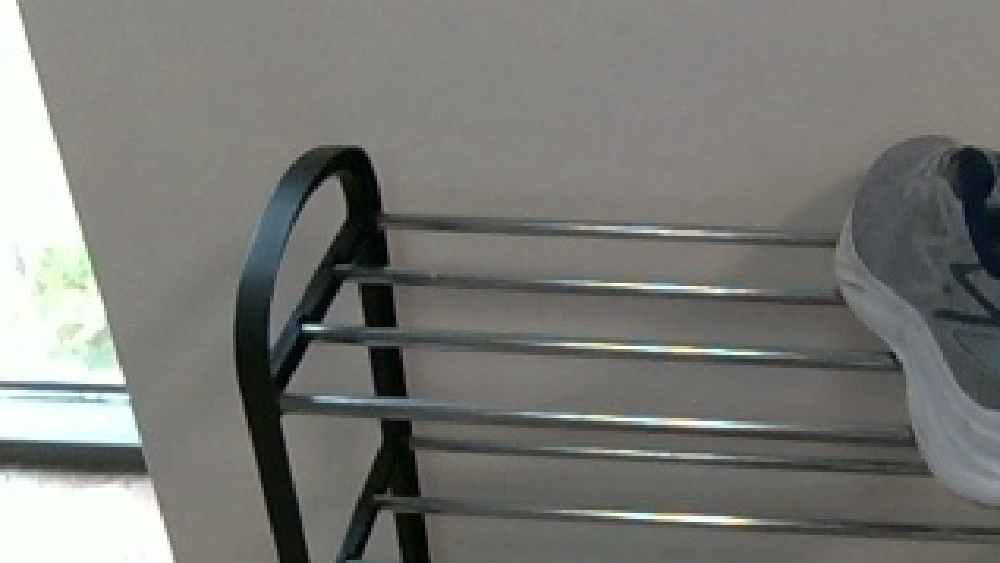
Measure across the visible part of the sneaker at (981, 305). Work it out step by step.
Physical size ≈ 14.2 cm
Endpoints: (973, 500), (988, 154)
Apparent size = √((988 - 973)² + (500 - 154)²) = 346 px
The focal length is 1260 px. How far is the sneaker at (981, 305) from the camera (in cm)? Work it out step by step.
Depth = focal length · physical size / apparent size = 1260 · 14.2 / 346 = 51.7 cm
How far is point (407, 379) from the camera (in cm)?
76.4
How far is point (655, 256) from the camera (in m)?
0.703
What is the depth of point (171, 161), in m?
0.686
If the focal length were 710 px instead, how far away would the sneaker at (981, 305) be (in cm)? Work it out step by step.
Depth = focal length · physical size / apparent size = 710 · 14.2 / 346 = 29.1 cm
